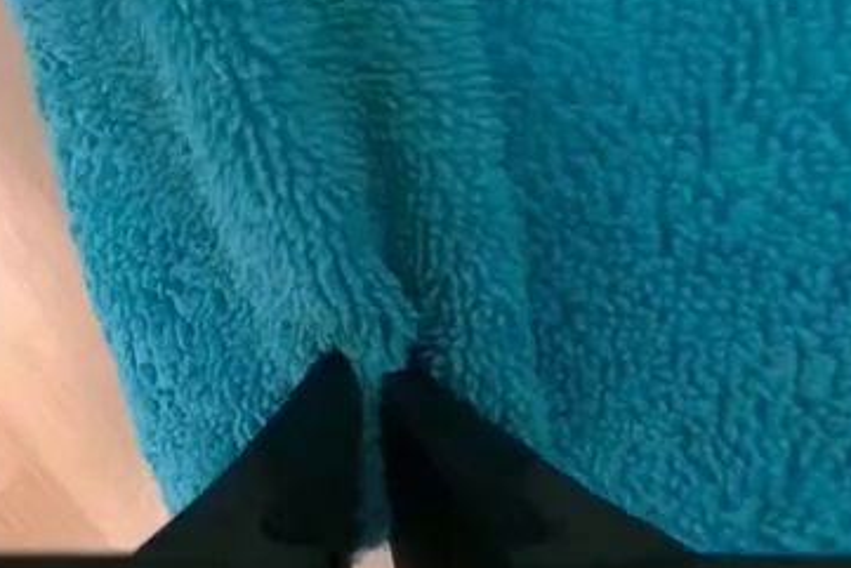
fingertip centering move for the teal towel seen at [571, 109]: Right: 23 millimeters and up: 39 millimeters.
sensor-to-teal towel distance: 99 millimeters.
